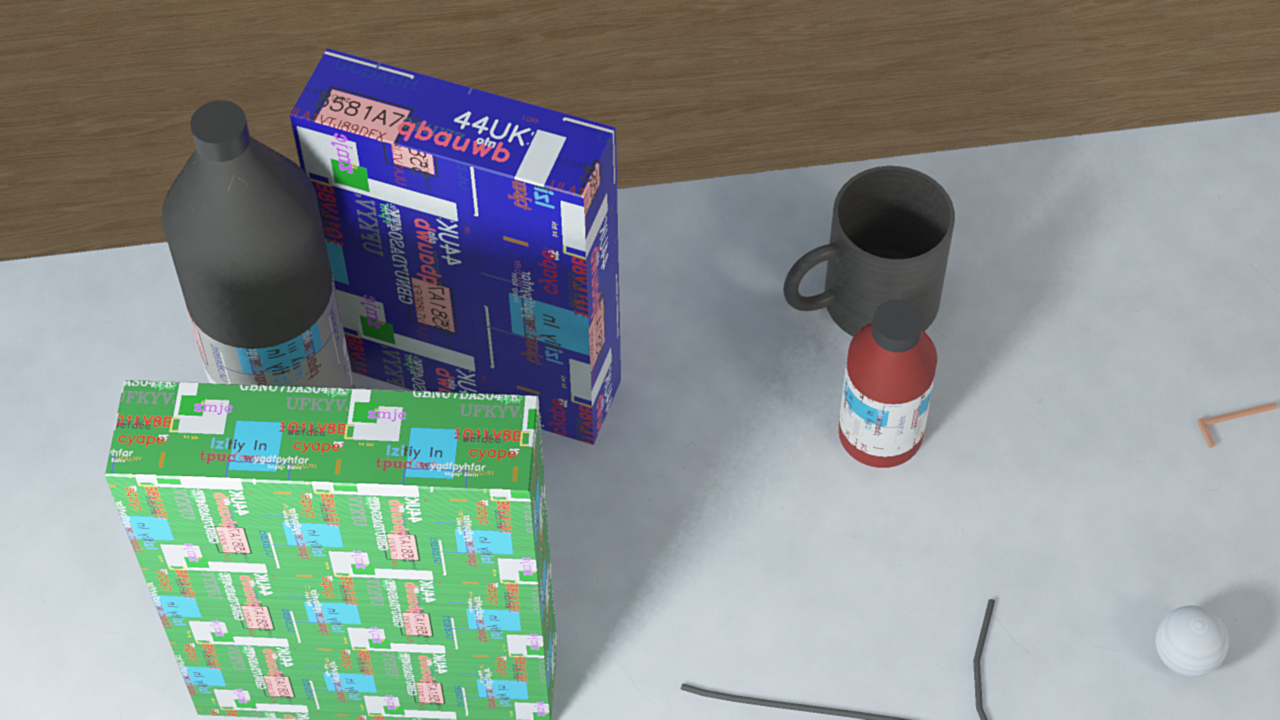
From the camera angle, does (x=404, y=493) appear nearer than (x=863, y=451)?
Yes

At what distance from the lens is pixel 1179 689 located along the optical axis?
1.41m

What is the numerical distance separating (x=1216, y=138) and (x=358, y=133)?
0.66 meters

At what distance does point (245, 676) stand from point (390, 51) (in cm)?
151.9

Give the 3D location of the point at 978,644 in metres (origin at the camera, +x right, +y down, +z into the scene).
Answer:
(0.207, 0.174, 1.427)

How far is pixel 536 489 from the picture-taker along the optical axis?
1.21 metres

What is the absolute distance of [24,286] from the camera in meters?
1.58

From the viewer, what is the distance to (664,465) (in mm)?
1501

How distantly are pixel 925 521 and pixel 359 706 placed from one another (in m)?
0.37

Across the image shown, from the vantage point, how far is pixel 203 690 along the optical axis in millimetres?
1376

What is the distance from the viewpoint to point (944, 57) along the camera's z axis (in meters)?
2.76

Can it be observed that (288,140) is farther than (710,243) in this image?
Yes

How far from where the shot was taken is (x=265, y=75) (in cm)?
275.2

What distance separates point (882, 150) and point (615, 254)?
132.4 centimetres

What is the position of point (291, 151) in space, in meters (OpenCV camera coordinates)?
(-0.402, -0.240, 2.690)

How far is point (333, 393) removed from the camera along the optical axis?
119.3 cm

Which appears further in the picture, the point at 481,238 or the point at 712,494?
the point at 712,494
